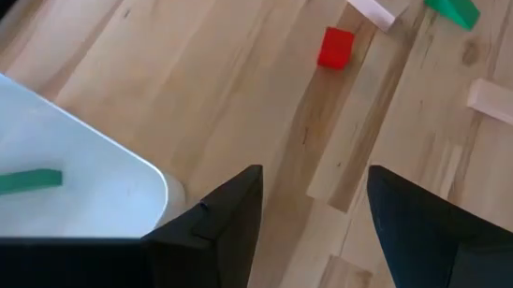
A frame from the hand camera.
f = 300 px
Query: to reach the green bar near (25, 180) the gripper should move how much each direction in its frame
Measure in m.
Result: left 0.242, down 0.077, forward 0.132
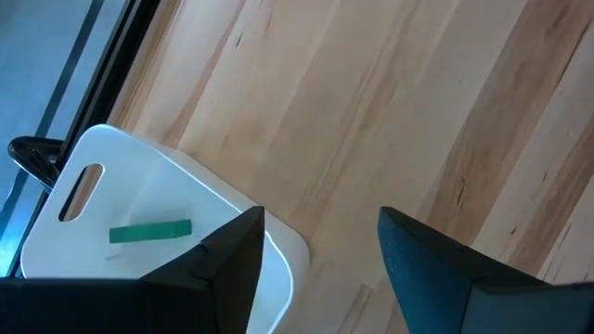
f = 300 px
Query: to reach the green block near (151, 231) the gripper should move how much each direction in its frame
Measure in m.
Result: left 0.143, down 0.089, forward 0.137
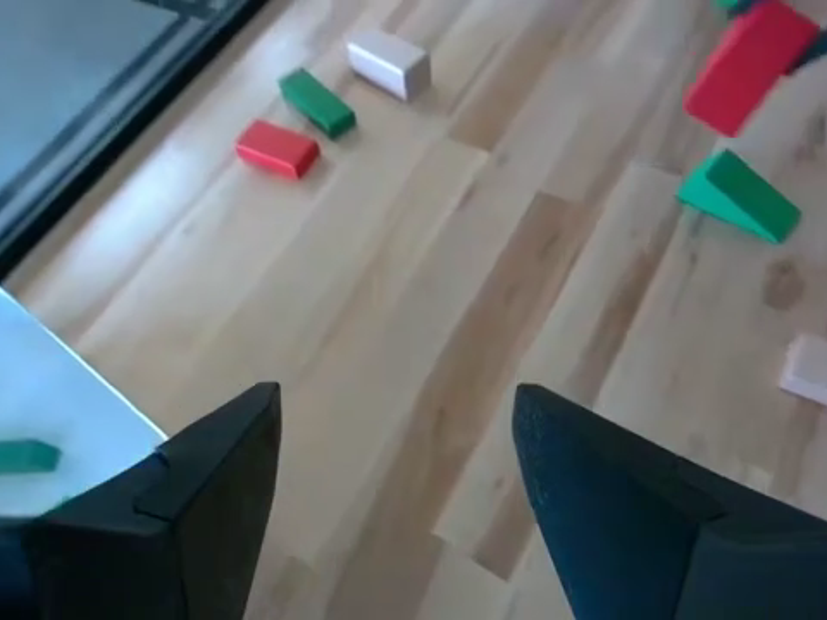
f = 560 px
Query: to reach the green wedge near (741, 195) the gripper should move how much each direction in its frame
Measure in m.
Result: right 0.222, up 0.009, forward 0.242
